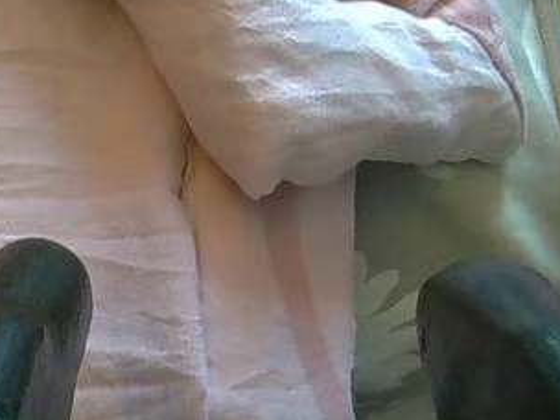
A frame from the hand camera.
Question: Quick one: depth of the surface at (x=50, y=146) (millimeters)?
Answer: 161 millimeters

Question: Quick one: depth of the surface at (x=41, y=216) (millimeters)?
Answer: 158 millimeters

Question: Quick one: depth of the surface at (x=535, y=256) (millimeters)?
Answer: 247 millimeters

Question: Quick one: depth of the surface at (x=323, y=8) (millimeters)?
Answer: 170 millimeters

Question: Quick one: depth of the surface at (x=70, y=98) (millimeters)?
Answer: 164 millimeters

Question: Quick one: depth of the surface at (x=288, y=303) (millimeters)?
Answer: 182 millimeters

